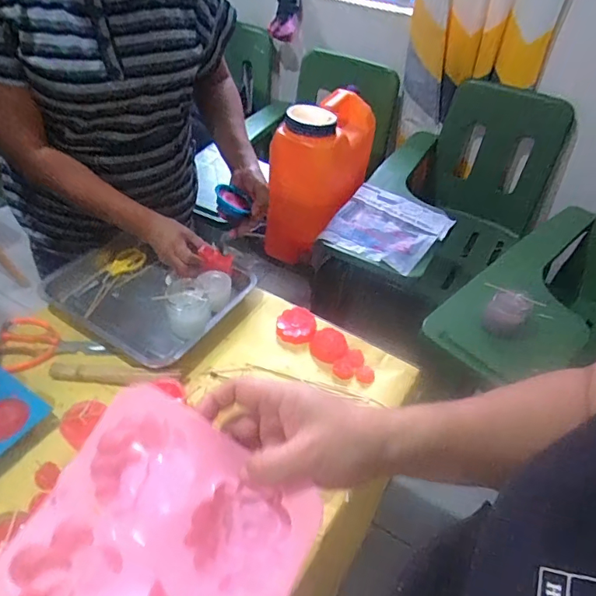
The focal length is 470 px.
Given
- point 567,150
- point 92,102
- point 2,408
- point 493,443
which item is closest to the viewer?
point 493,443

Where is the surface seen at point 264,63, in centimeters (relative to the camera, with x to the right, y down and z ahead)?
(-10.8, -74.4, 153.6)

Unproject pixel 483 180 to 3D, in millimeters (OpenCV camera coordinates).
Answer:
(586, -369, 1504)

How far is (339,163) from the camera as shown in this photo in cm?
114.4

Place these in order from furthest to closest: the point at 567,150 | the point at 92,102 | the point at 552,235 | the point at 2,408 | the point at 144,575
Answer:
the point at 567,150 → the point at 552,235 → the point at 92,102 → the point at 2,408 → the point at 144,575

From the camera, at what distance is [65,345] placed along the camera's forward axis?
746 mm

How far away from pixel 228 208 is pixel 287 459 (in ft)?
1.979

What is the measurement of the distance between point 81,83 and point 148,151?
16.7 centimetres

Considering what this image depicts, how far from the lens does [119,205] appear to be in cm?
78.3

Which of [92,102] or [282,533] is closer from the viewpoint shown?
[282,533]

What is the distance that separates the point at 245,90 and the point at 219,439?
150.9 cm

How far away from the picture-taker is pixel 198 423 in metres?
0.305

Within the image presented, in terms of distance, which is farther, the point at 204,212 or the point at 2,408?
the point at 204,212

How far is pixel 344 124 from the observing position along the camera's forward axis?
122.3cm

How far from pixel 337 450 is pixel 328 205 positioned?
1.006m

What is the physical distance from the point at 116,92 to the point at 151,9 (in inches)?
5.09

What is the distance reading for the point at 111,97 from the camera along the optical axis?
2.348ft

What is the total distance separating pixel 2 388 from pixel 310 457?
22.32 inches

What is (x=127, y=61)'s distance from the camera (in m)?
0.712

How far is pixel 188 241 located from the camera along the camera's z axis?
0.805 metres

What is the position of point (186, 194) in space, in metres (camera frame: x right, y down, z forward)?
(-0.240, -0.219, 1.019)

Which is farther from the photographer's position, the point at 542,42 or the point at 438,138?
the point at 438,138

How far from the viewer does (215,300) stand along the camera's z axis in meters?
0.795
